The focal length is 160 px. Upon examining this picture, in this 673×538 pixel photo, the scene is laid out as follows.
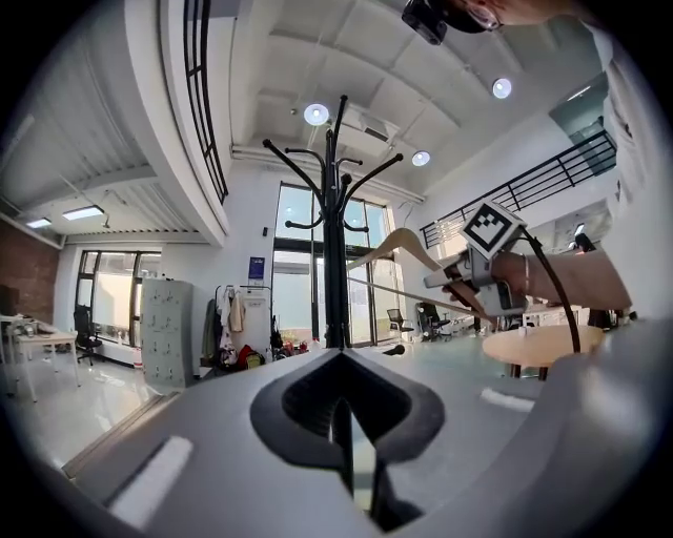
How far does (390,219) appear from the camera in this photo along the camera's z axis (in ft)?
15.43

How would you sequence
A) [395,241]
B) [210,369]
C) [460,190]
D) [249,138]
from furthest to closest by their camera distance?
[460,190] > [249,138] > [210,369] > [395,241]

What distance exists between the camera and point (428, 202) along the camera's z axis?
15.391 ft

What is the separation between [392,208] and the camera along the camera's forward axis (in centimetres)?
470.7

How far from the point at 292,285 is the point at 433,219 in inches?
181.88

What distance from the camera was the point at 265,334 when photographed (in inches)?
103.75

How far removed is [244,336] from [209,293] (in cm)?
101.1

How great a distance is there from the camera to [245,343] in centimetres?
244.1

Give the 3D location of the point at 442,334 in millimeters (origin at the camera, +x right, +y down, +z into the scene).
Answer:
(3019, 1931, 3938)

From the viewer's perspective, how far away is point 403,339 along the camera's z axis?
4.10 meters

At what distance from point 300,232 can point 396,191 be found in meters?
3.26

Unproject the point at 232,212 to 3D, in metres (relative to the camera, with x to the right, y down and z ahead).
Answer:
(-2.235, -1.186, 2.909)

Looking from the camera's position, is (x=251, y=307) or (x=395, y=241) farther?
(x=251, y=307)

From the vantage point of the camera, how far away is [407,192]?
455.3 centimetres

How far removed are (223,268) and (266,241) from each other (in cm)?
100.9

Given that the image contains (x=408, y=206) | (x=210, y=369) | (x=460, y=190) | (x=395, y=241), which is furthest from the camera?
(x=408, y=206)

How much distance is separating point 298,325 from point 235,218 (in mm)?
2633

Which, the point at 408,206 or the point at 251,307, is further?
the point at 408,206

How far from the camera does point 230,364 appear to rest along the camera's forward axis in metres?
2.03

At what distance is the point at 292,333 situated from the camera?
3.08 metres

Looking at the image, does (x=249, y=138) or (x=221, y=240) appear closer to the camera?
(x=221, y=240)

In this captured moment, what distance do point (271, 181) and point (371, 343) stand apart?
482.2 cm

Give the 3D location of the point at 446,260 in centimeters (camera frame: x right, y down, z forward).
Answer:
(318.9, -24.9, 415.6)
